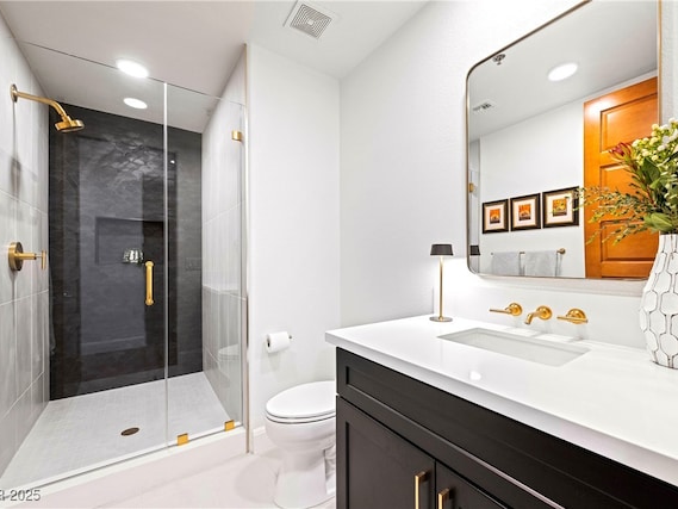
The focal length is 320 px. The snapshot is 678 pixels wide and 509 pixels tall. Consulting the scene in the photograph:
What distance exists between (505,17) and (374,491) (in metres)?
1.83

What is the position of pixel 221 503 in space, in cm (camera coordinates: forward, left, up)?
(156, 56, -119)

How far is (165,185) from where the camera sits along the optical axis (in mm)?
2189

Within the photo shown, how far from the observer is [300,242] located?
2217 mm

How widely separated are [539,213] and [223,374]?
6.96 feet

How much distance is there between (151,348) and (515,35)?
2.69 metres

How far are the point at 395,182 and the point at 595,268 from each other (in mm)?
1094

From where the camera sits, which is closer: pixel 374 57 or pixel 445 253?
pixel 445 253

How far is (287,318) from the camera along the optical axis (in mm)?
2150

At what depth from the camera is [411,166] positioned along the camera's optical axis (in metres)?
1.74

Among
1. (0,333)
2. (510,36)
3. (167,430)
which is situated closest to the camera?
(510,36)

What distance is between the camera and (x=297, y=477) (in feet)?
5.06

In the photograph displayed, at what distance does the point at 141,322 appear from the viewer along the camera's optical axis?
2237 mm

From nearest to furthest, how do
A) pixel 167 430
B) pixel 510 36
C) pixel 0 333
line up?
pixel 510 36
pixel 0 333
pixel 167 430

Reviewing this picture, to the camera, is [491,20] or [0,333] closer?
[491,20]

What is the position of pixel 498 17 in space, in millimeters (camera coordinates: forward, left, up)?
(1314, -678, 1002)

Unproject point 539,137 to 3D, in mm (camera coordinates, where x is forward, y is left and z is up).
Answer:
(1177, -765, 445)

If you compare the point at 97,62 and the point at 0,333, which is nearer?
the point at 0,333

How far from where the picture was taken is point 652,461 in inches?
16.5

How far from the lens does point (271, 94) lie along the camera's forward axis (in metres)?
2.11

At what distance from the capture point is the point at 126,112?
2.13 m

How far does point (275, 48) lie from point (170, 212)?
4.17ft

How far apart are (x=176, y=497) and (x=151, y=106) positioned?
2.26 m
